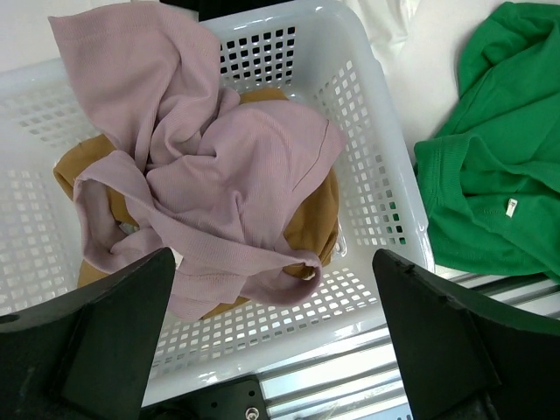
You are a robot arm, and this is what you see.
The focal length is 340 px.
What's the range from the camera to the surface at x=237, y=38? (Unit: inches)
11 in

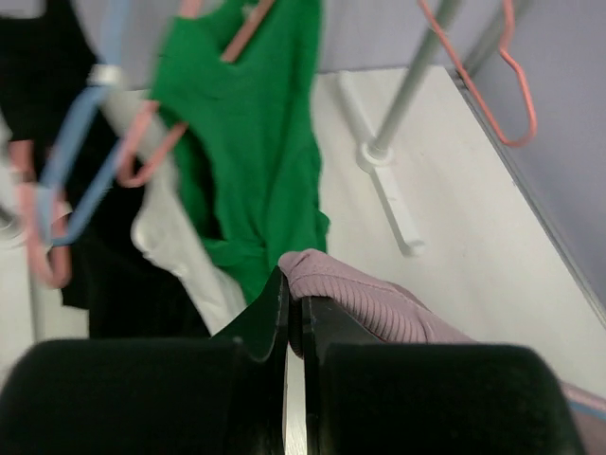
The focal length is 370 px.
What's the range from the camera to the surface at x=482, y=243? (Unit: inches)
24 in

